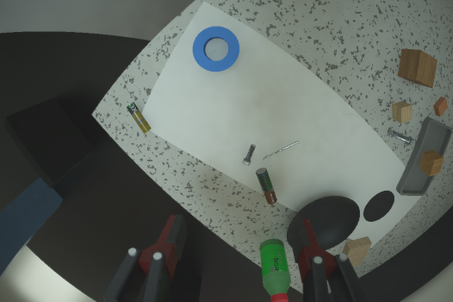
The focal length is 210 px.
To get my fingers lined up with the battery at 139,117, which way and how far do I move sideways, in cm?
=> Left 15.1 centimeters
Along the direction of approach, how far does the cube at 401,111 lie ahead of the tips, in cm?
=> 17.5 centimeters
distance from fingertips to the bowl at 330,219, in cm?
=> 33.0 centimeters
How far am I from the bottle, measured at the fingertips, in cm?
=> 27.6 centimeters
Is the roll of tape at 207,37 left or right of the robot hand?
=> Left
The drill bit, relative to the gripper: left side or right side?
=> Right
The battery at 266,185, left or right of the fingertips, and how much, in cm?
=> Right 4.3 centimeters
